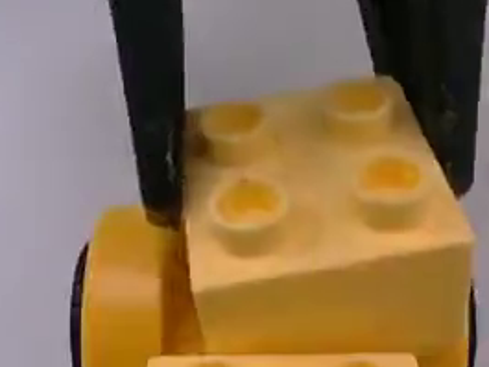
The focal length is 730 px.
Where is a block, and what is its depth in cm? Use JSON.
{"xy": [325, 220], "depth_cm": 8.7}
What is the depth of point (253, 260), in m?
0.083
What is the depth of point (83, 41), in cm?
21.6
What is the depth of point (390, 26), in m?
0.115
